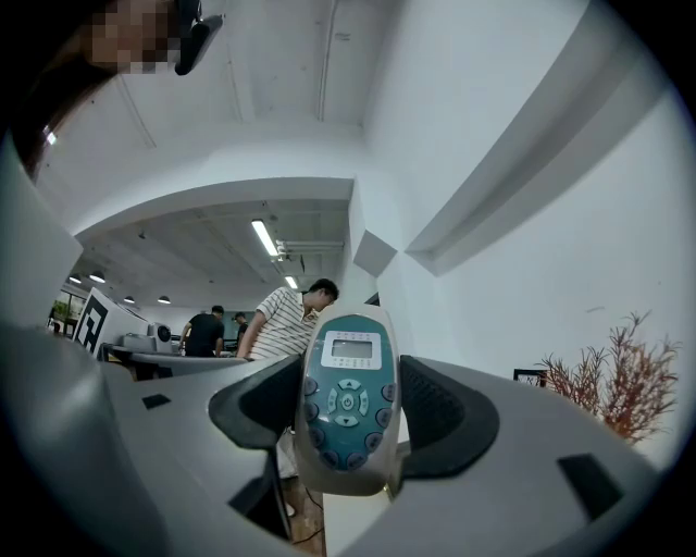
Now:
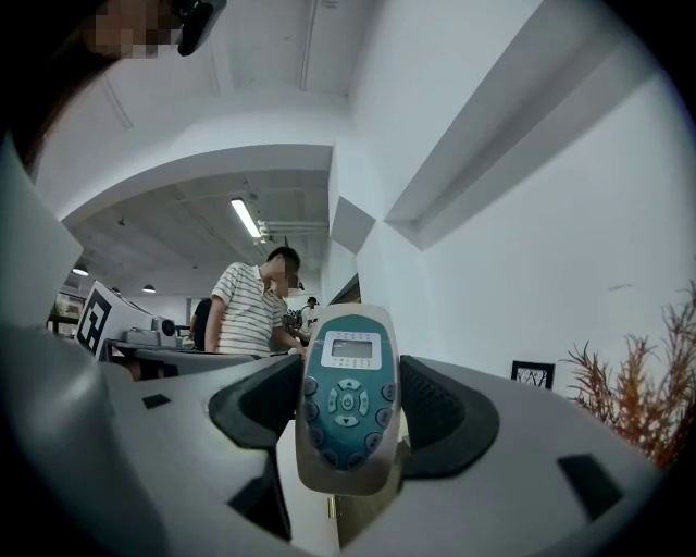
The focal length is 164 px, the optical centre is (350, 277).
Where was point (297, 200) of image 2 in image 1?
[314, 222]
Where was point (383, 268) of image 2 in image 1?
[405, 293]
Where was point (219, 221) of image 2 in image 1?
[238, 239]
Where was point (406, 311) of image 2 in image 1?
[425, 330]
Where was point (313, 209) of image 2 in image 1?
[329, 230]
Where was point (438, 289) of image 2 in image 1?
[452, 311]
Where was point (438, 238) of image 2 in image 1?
[451, 267]
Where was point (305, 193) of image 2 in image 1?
[321, 215]
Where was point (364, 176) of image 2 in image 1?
[385, 210]
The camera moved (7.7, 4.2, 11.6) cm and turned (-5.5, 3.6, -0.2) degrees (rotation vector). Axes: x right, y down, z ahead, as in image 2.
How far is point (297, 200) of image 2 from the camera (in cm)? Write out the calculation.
In image 1: (314, 222)
Lens distortion: small
With the camera's turn undone = (314, 222) rotated by (5.5, -3.6, 0.2) degrees = (302, 203)
Shift in x = 302 - 297 = 5 px, too small to triangulate
Depth ~ 266.4 cm
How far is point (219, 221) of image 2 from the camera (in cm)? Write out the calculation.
In image 1: (238, 239)
Lens distortion: too large to triangulate
Depth ~ 273.8 cm
